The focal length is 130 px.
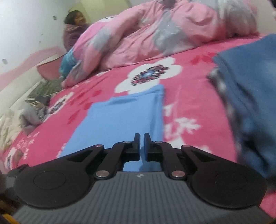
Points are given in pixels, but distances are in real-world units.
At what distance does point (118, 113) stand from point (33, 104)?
0.672 m

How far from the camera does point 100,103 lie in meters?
0.361

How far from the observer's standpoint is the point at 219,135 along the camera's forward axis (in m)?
0.147

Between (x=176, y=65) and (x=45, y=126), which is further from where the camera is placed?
(x=45, y=126)

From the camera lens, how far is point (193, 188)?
0.145ft

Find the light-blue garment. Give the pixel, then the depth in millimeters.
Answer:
(124, 113), 271 millimeters

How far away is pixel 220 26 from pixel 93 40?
72.3cm

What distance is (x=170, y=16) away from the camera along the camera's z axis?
1.615ft

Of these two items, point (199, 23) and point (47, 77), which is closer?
point (199, 23)

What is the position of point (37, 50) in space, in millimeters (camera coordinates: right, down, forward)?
(-1321, -720, 1135)

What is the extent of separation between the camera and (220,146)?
135mm

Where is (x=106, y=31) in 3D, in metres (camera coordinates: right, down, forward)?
(-0.205, -0.466, 0.673)

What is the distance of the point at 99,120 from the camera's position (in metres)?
0.293

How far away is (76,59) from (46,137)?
0.650 m

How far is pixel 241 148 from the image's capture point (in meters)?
0.107

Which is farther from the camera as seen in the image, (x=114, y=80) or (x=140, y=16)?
(x=140, y=16)

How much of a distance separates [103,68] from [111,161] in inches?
32.00

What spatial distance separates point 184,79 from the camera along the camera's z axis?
0.311m
